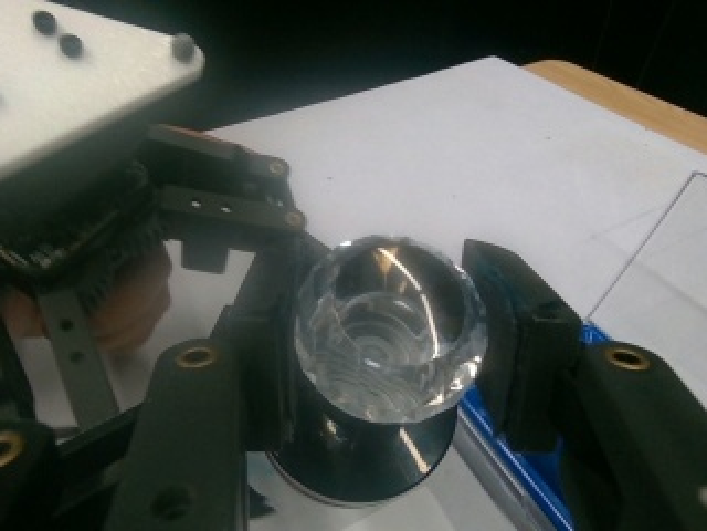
Prompt: Say how far the surface at (418, 184) is from the surface at (151, 206). Measure in inches. Digits only.
Response: 9.5

Prompt: Tell me by how much the surface at (451, 483) is farther from the camera than the surface at (319, 313). Measure in inches. Digits only.
Response: 4.4

Prompt: The surface at (213, 410) from the surface at (319, 313), distance (inches)? Digits only.
Response: 1.3

Prompt: The surface at (151, 206) vs the surface at (38, 485): how much deeper into the scene is the first (inches)? Digits only.
Response: 3.9

Prompt: Estimate the real-world distance between the surface at (666, 295) and the surface at (451, 483). Measure in inches. Digits only.
Response: 6.7

Prompt: What's the depth of the surface at (666, 295) in this frame (inches)? Digits only.
Response: 10.7

